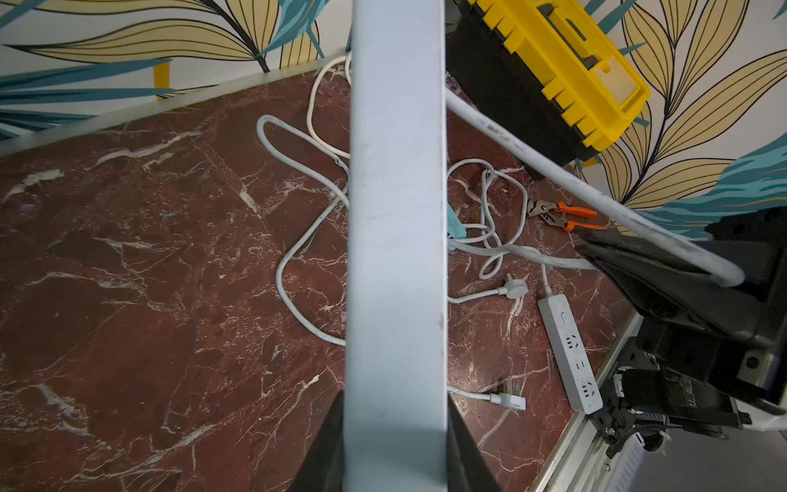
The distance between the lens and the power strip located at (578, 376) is 0.446 m.
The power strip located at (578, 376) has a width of 0.050 m.
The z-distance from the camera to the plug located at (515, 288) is 0.453 m.
